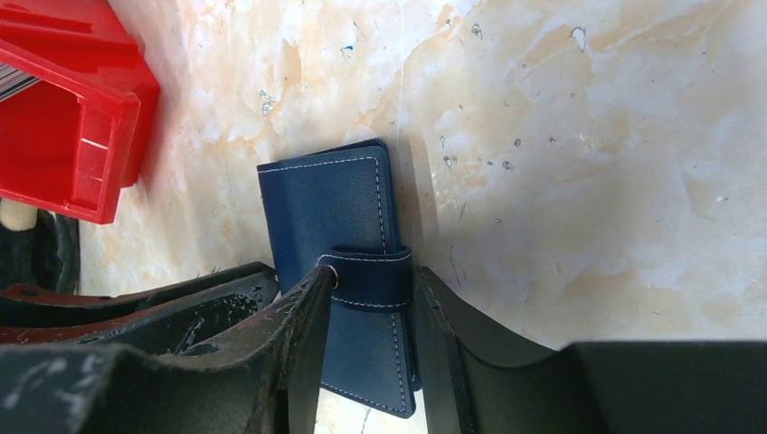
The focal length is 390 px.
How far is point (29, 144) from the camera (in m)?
0.281
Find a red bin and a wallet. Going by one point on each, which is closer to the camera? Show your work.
Red bin: pixel (105, 117), depth ~ 22.2 cm
Wallet: pixel (326, 189), depth ~ 15.3 cm
Compare the depths: 15.3 < 22.2
Answer: wallet
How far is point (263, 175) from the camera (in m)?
0.179
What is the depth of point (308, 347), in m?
0.099
